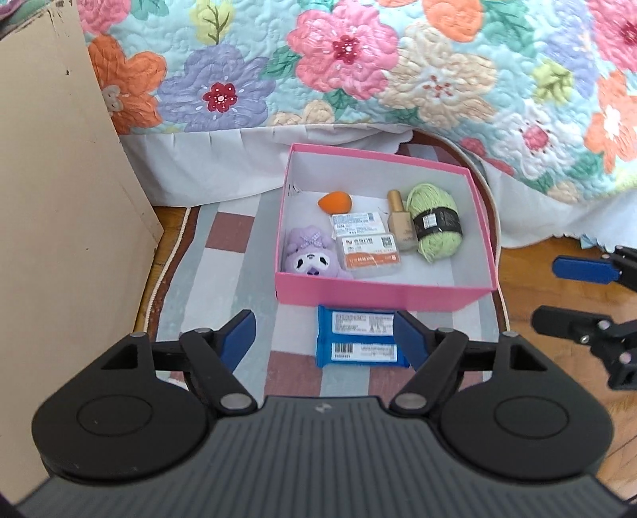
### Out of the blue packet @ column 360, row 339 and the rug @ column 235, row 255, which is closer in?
The blue packet.

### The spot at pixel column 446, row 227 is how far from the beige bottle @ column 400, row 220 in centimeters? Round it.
7 cm.

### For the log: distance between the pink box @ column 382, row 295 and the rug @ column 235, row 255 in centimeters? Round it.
22 cm.

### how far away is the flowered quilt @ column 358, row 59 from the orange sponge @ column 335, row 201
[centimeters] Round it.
22 cm.

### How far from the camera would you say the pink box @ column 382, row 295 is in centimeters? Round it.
36 cm.

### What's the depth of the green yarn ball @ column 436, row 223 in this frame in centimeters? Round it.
42 cm.

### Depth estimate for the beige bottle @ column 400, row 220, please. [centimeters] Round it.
46 cm.

